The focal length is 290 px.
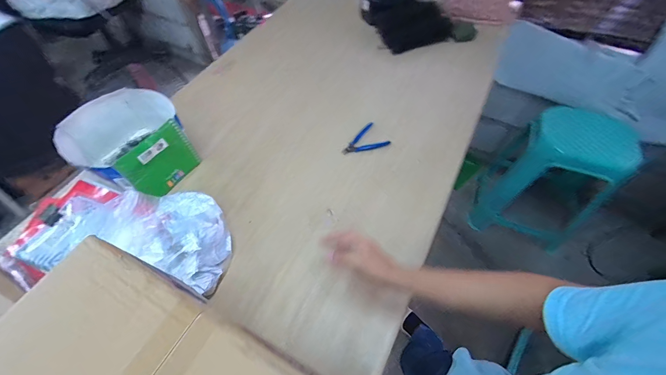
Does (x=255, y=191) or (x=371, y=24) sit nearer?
(x=255, y=191)

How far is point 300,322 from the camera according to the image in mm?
547

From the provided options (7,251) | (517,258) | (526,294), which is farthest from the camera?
(517,258)

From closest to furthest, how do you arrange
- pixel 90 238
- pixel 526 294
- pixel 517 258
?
1. pixel 90 238
2. pixel 526 294
3. pixel 517 258

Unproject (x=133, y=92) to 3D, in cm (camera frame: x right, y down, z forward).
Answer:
(-49.3, -23.5, 72.7)

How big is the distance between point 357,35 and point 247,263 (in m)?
0.852

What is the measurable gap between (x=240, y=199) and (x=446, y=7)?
1153 mm

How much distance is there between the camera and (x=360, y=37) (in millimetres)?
1038

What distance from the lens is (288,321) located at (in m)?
0.546

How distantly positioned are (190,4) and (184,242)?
96.63 inches

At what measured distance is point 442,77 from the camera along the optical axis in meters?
1.083

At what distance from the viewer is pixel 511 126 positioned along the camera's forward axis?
5.633ft

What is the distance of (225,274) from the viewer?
586 millimetres

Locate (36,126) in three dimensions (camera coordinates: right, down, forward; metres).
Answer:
(-1.962, -0.400, 1.944)

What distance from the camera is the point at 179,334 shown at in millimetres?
258

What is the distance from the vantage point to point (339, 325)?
1.796 feet

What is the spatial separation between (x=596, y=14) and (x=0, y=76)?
10.464 feet

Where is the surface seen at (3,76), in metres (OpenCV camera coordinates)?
(-1.967, -0.665, 1.756)

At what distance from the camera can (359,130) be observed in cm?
80.4

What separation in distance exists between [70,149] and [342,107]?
63.0 centimetres

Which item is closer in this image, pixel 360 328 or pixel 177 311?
pixel 177 311

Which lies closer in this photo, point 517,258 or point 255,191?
point 255,191

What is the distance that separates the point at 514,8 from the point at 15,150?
2.971 metres
